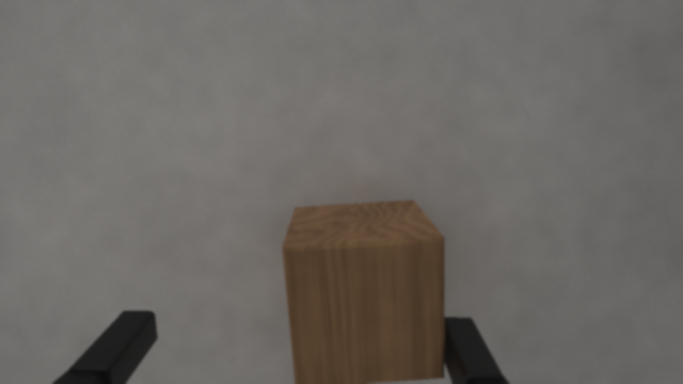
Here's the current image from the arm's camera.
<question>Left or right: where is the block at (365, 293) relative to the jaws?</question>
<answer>right</answer>
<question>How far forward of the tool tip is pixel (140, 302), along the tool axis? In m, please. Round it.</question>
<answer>0.02</answer>
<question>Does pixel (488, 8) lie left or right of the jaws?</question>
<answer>right</answer>
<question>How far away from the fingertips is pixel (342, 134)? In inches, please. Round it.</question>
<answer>2</answer>
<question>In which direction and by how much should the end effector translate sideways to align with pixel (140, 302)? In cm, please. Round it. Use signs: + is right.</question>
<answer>-5</answer>
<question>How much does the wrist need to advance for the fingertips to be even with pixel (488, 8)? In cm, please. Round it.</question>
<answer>3</answer>
